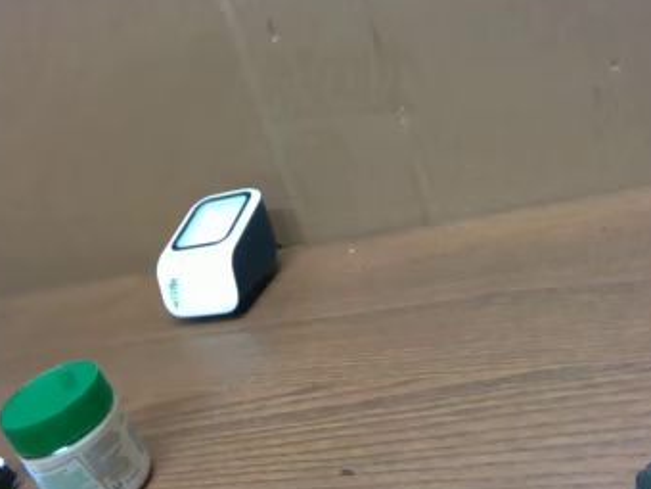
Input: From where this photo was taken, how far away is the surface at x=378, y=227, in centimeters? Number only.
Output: 67.3
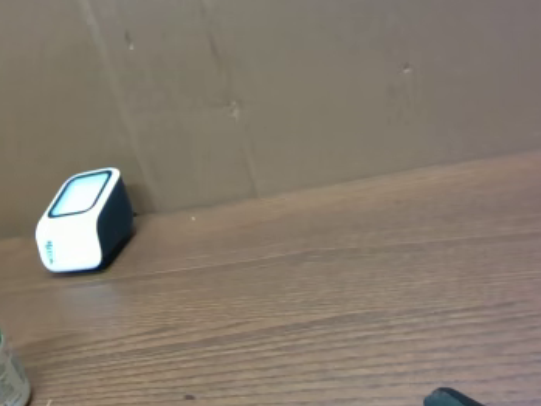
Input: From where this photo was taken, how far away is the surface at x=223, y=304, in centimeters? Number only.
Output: 45.2
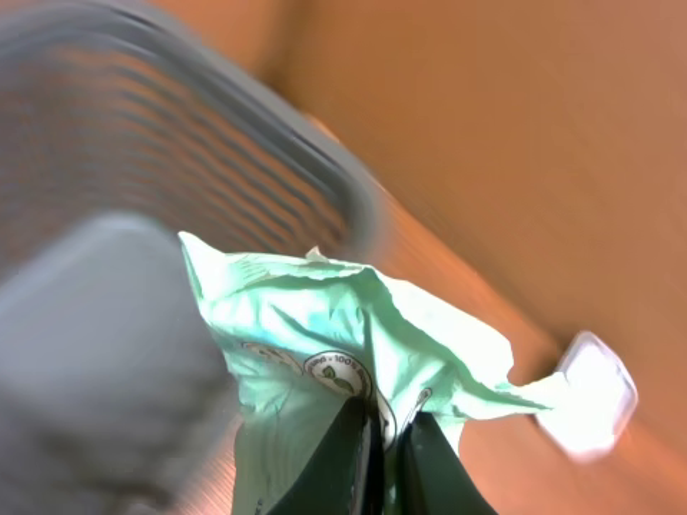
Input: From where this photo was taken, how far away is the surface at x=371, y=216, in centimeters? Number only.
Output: 38.2
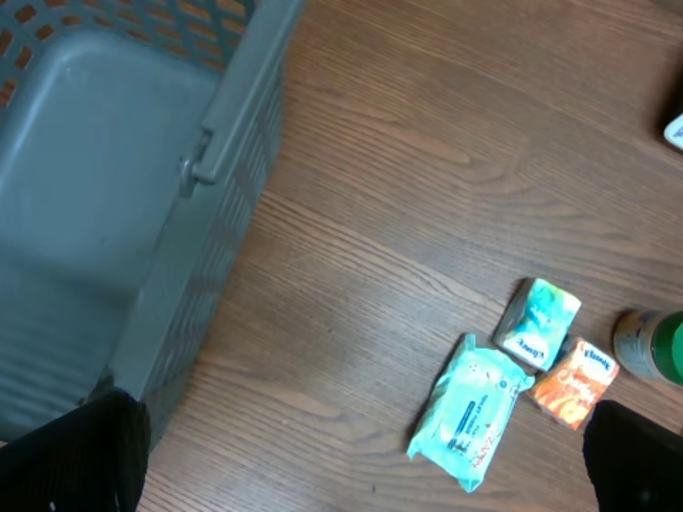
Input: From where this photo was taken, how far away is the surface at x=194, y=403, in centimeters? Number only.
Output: 43.5
